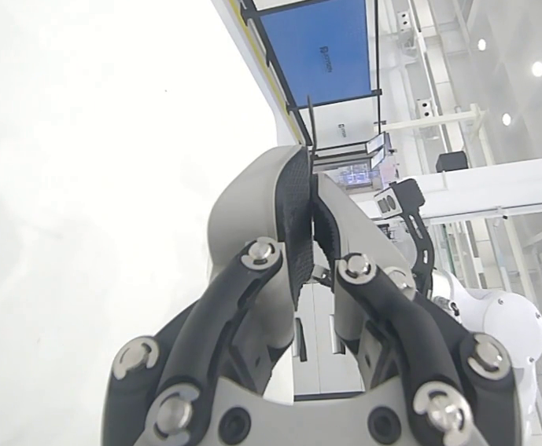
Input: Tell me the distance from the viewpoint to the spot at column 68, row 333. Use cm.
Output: Approximately 23 centimeters.
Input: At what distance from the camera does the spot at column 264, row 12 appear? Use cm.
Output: The depth is 258 centimeters.
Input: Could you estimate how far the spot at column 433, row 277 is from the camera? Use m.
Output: I'd say 0.38 meters.
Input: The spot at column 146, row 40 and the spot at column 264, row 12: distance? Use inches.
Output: That's roughly 106 inches.
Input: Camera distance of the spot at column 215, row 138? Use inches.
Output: 18 inches, roughly.
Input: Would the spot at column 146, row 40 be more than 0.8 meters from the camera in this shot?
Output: Nope.
